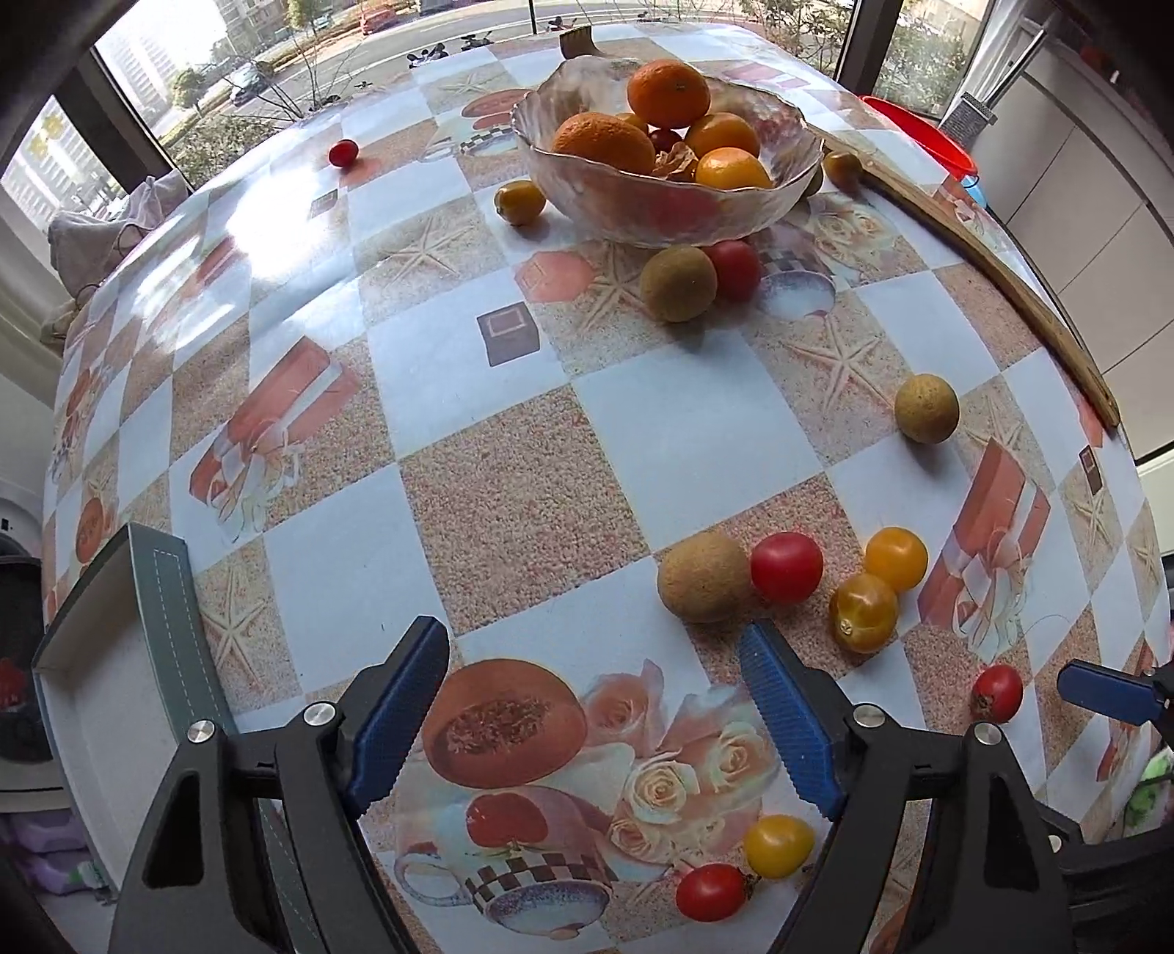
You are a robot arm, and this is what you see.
(1) How far away does the red tomato at <784, 561> sit from the point where this was shot, in m? Leave out the unit.
Solution: 0.118
(2) Find the depth of the round tan-brown fruit at <703, 577>. Give it in m. Leave out the unit.
Solution: 0.117
(3) For my lab report, what is the width of the round tan-brown fruit at <703, 577>, in m? Leave out the unit.
Solution: 0.026
